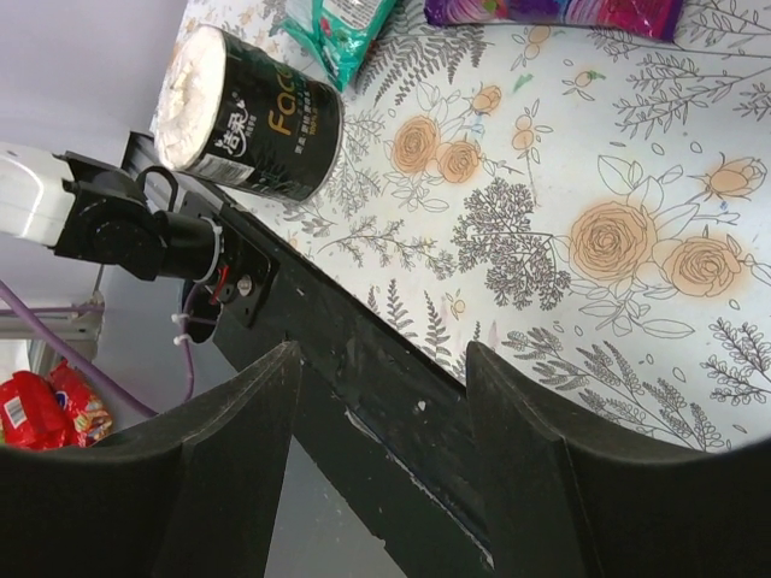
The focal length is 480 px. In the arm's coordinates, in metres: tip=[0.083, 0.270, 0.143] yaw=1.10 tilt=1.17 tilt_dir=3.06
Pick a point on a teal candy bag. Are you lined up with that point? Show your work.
Teal candy bag: at (335, 30)
Where the gripper would land, going straight down: (553, 358)
Offset right in the picture ≈ -0.133 m
Offset up in the picture ≈ 0.235 m
Picture right, in the arm's axes = (cos(yaw), sin(yaw)) = (cos(1.10), sin(1.10)) = (0.454, 0.891)
Picture up, in the arm's axes = (-sin(yaw), cos(yaw)) = (-0.891, 0.454)
Move = offset right * picture right + offset up * picture up = -0.133 * (0.454, 0.891) + 0.235 * (-0.891, 0.454) = (-0.270, -0.012) m
Target = tip + move = (0.083, 0.270) + (-0.270, -0.012) = (-0.187, 0.258) m
Length of the move = sqrt((-0.270)^2 + (-0.012)^2) = 0.270 m
Lined up (within 0.02 m)? 0.270 >= 0.02, so no
